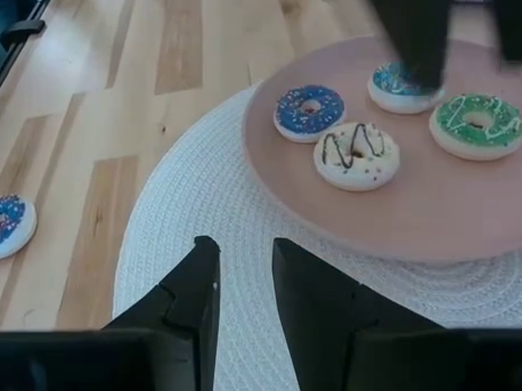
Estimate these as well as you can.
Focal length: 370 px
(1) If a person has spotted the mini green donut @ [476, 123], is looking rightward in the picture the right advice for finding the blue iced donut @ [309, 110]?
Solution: no
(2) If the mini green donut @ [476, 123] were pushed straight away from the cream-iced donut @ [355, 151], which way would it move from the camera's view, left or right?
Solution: right
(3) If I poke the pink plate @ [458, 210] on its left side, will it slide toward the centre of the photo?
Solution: no
